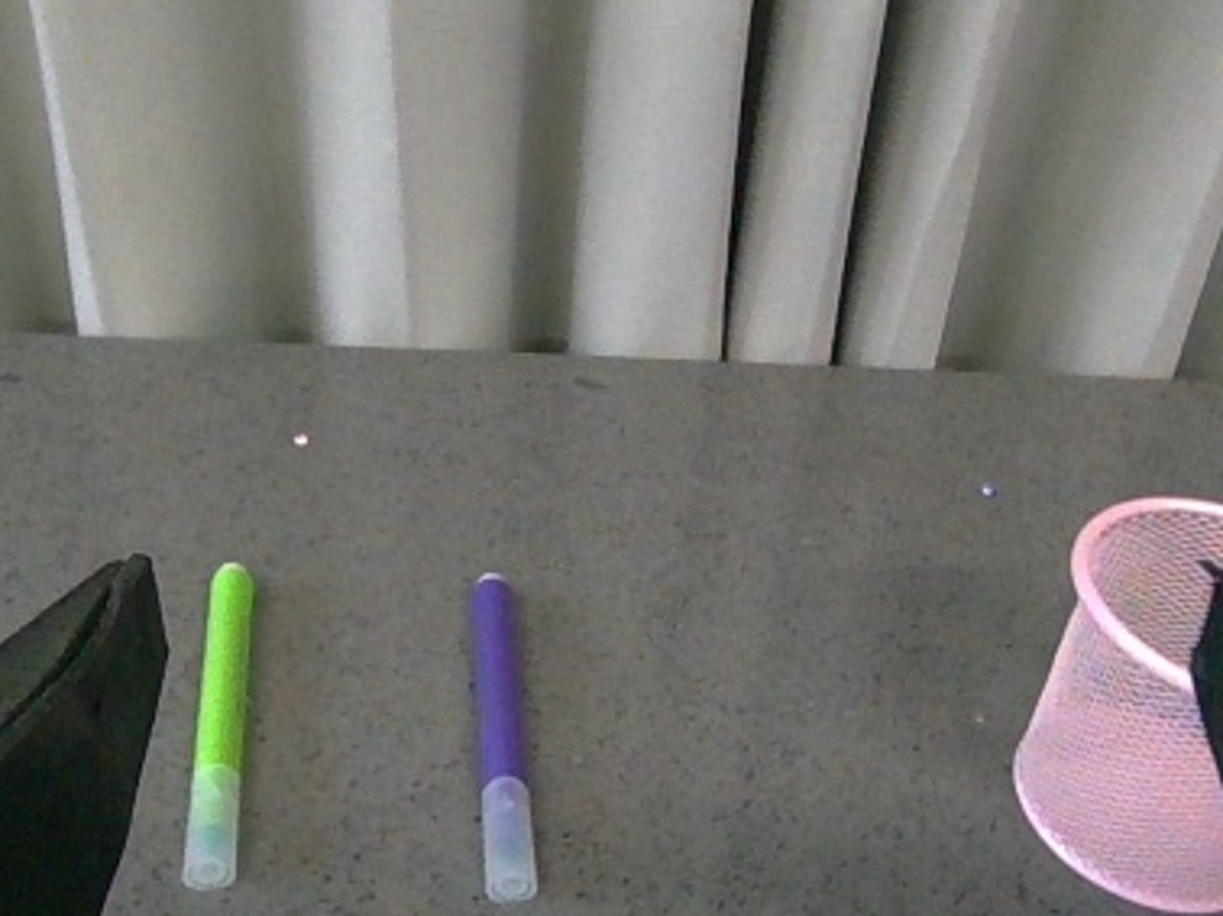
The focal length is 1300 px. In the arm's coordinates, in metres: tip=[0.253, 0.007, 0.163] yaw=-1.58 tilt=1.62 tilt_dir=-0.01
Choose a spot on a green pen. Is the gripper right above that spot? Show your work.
Green pen: pixel (218, 726)
Where the gripper would land: below the picture
Gap right in the picture ≈ -0.111 m
Gap up in the picture ≈ 0.244 m
Picture right, in the arm's axes = (cos(yaw), sin(yaw)) = (cos(-1.58), sin(-1.58)) = (-0.009, -1.000)
Picture up, in the arm's axes = (-sin(yaw), cos(yaw)) = (1.000, -0.009)
Move = gap right × picture right + gap up × picture up = -0.111 × (-0.009, -1.000) + 0.244 × (1.000, -0.009) = (0.245, 0.109) m
Goal = tip + move = (0.253, 0.007) + (0.245, 0.109) = (0.498, 0.116) m
Distance to move = √(0.245² + 0.109²) = 0.268 m
Lined up (within 0.02 m)? 0.268 ≥ 0.02, so no
